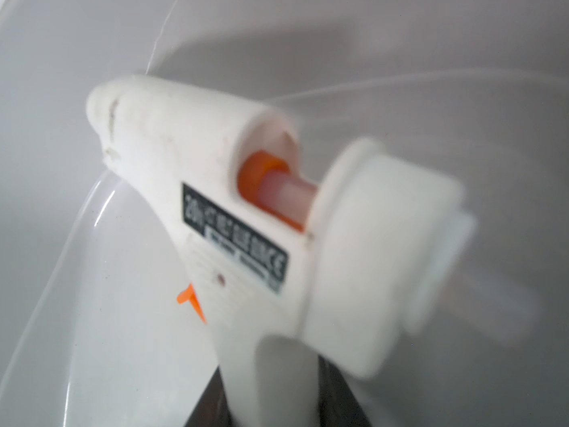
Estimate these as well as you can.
Looking at the point at (171, 155) and the point at (50, 31), the one further back is the point at (50, 31).
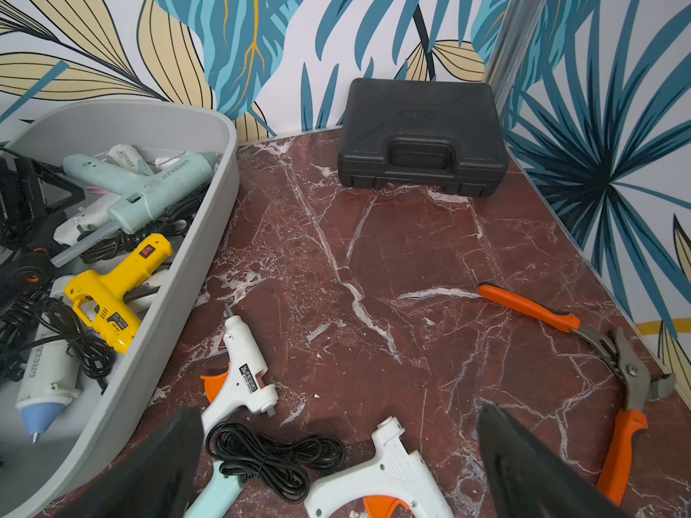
Looking at the point at (342, 475) and the point at (458, 24), the one further back is the point at (458, 24).
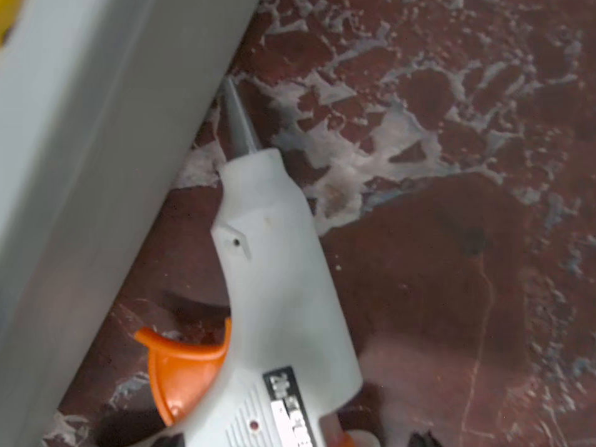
Looking at the point at (53, 430) and the point at (418, 196), the one further back is the point at (53, 430).
